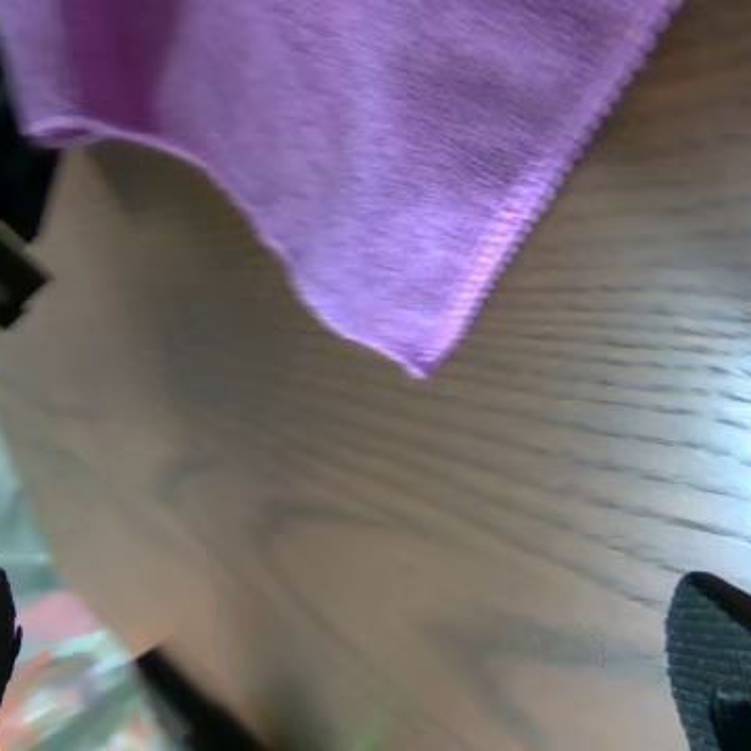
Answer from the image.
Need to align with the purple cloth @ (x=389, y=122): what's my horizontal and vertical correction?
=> 0.4in right, 2.4in up
